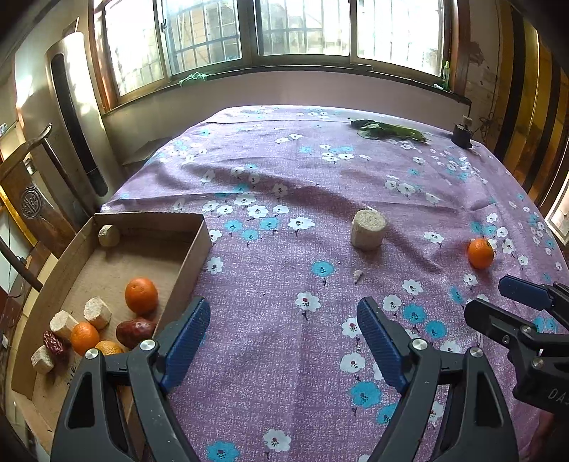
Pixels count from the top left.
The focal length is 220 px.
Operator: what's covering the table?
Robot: a purple floral tablecloth
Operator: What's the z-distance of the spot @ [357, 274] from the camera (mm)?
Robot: 192
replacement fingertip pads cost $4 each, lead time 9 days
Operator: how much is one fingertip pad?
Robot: $4
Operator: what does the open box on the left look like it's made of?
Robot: cardboard or thin wood
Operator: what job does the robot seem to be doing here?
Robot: sorting small items into a container
